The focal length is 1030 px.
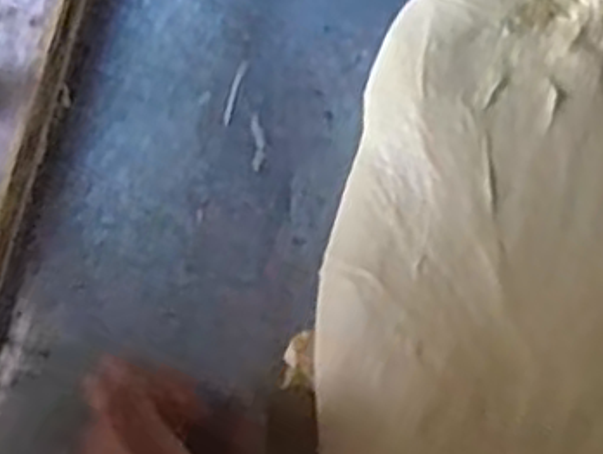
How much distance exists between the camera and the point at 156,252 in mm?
506

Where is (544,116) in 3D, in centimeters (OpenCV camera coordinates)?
(10.5, -4.7, 43.7)

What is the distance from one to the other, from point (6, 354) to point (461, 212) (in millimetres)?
230

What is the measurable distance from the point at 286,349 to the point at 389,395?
0.212 ft

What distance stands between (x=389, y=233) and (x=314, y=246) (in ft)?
0.183

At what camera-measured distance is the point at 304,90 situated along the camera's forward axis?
51.5 cm

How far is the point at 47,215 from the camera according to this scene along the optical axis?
52.1 cm

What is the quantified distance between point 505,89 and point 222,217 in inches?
5.91

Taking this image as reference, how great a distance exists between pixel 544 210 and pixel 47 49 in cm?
26.0

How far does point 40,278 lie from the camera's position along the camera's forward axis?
1.682 feet

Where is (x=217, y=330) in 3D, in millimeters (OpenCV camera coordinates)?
(-39, 49, 492)

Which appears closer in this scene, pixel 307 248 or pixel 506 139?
pixel 506 139

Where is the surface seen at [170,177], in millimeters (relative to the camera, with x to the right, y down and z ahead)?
(-63, -24, 513)

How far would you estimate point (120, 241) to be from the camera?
0.508 metres

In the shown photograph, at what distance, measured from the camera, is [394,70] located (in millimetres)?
474

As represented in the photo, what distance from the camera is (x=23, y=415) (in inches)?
19.53

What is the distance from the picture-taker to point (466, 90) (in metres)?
0.452

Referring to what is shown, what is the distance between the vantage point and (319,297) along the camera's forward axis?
0.475 metres

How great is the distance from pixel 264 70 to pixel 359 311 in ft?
0.464
